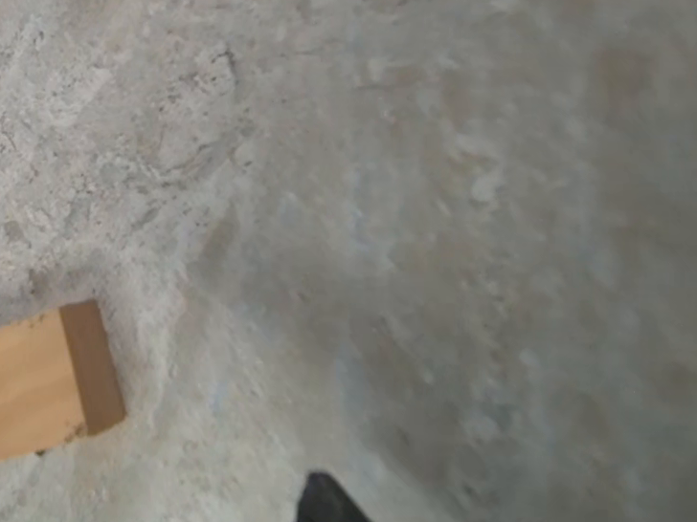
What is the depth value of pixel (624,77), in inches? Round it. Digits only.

4

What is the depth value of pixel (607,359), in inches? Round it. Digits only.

4

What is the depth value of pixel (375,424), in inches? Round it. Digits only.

5

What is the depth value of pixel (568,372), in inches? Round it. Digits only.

4

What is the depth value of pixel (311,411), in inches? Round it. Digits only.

5

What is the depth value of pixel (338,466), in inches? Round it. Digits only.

5

